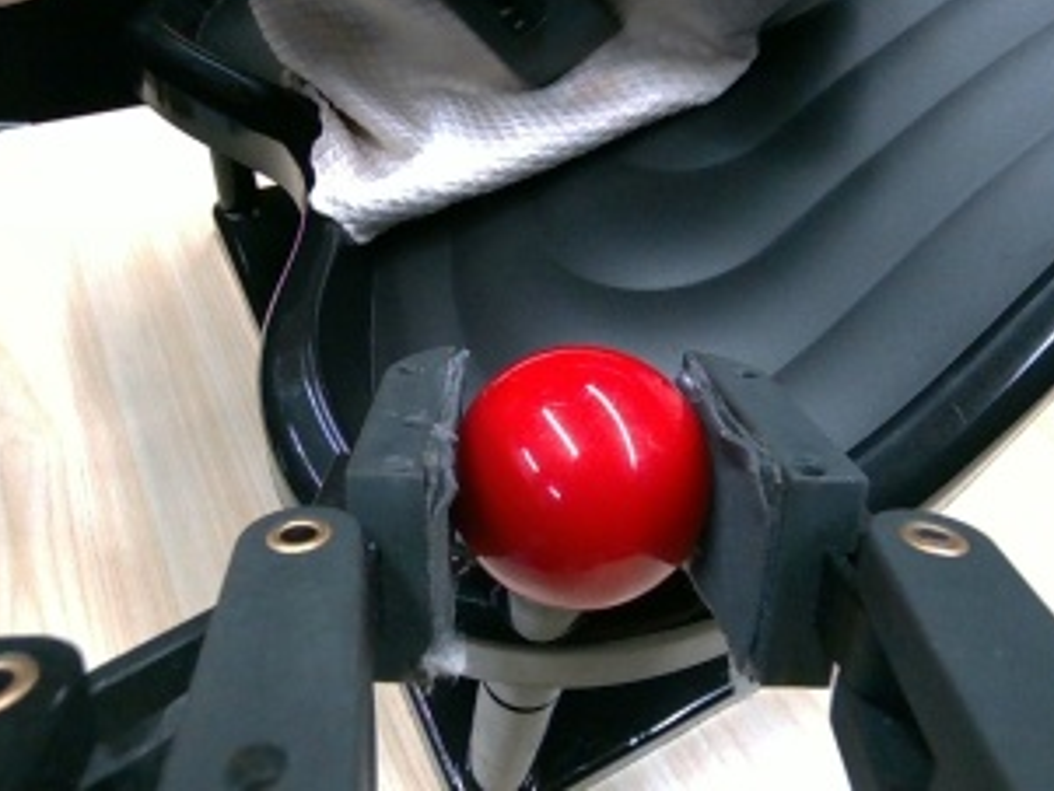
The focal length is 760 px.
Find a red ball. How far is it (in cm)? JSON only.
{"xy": [583, 456], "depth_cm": 8.6}
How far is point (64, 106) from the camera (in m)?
0.399
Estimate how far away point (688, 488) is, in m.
0.089
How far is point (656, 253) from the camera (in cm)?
16.6
